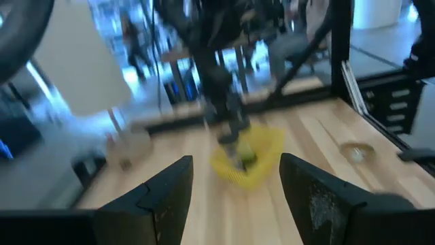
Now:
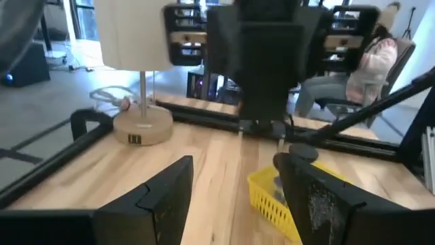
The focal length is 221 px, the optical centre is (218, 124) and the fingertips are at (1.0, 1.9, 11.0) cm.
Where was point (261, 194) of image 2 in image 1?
[225, 169]
